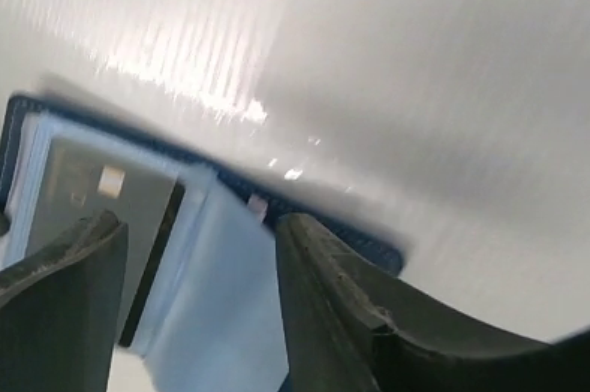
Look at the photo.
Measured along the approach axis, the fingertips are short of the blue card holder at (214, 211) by 0.045 m.
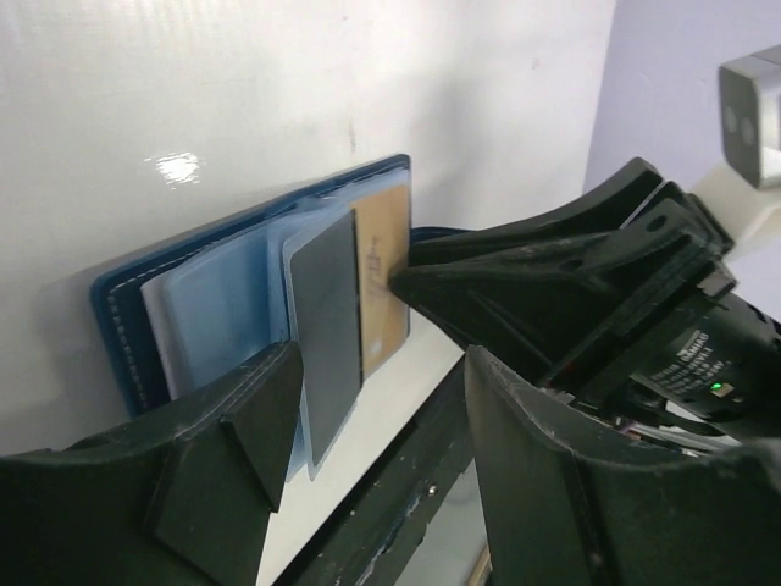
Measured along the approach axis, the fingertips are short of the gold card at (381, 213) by 0.073 m.
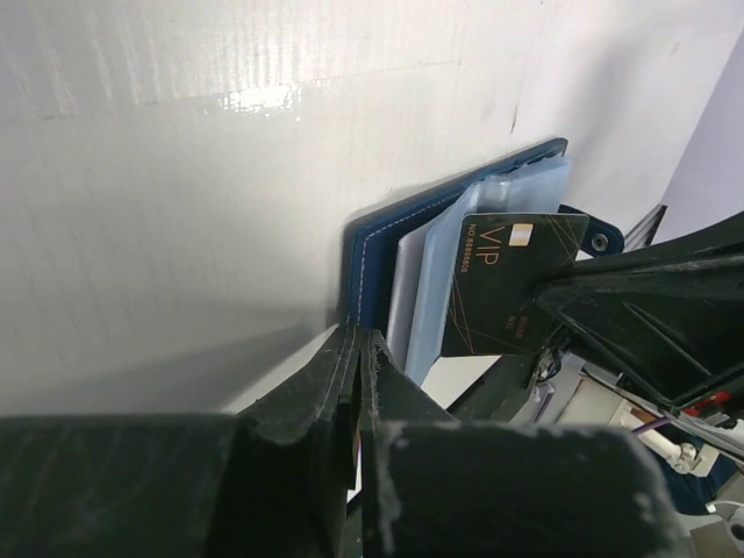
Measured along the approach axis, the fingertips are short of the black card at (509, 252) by 0.052 m.
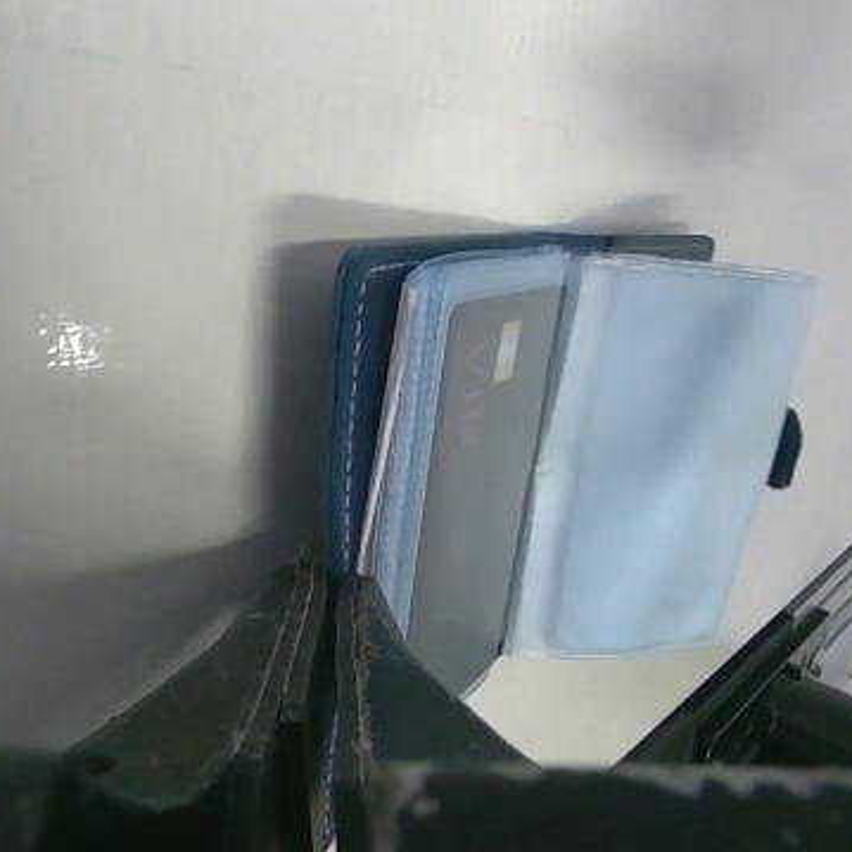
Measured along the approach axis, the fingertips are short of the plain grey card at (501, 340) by 0.046 m.
